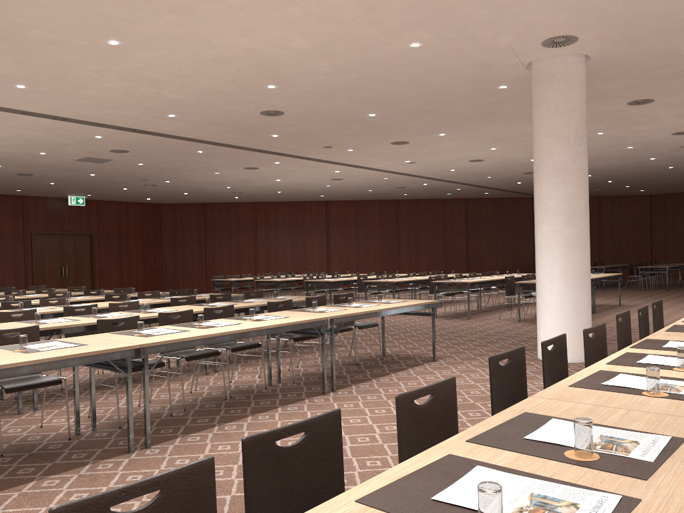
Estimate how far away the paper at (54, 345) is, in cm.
459.4
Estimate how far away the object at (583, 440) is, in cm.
182.8
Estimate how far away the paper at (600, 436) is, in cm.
199.7
